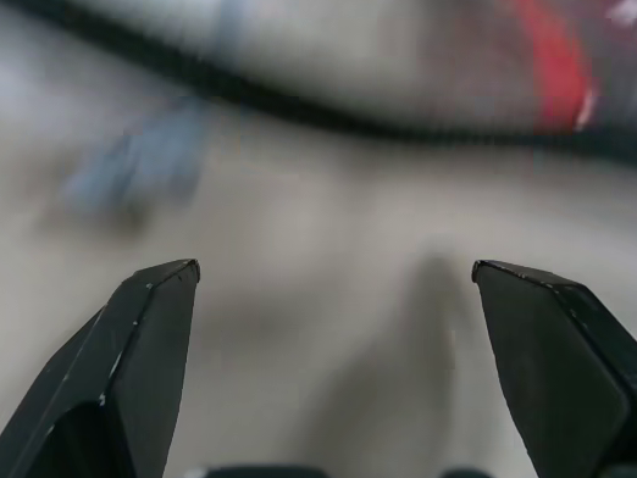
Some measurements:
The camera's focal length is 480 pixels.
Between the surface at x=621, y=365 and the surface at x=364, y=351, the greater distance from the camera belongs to the surface at x=364, y=351.
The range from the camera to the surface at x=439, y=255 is 11.7 centimetres.
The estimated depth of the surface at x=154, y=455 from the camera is 7.0 centimetres.
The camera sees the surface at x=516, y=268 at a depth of 9.3 centimetres.
